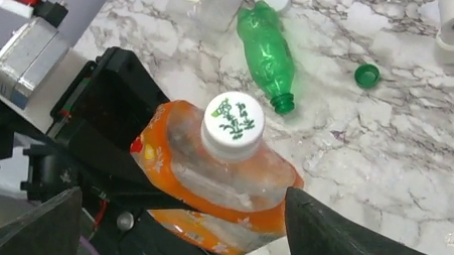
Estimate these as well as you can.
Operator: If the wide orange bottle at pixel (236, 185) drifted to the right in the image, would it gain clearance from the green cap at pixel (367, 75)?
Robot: No.
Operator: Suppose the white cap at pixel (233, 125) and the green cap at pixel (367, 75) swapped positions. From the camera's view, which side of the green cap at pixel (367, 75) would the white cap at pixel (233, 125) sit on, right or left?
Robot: Right.
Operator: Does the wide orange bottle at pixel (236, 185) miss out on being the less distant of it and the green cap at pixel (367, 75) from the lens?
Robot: No.
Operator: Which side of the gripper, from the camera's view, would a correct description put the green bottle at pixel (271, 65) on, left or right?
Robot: Right.
